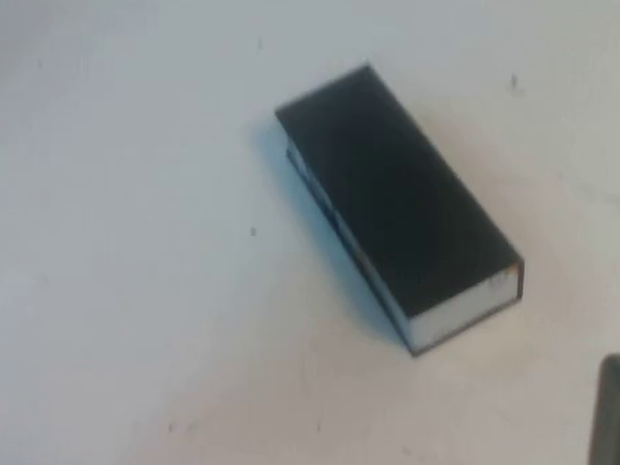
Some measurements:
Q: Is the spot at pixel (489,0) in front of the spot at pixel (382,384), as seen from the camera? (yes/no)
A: no
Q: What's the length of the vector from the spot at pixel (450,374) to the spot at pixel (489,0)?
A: 26.4 cm
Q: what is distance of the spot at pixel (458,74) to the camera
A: 51.1 cm
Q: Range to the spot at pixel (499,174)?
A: 46.3 cm
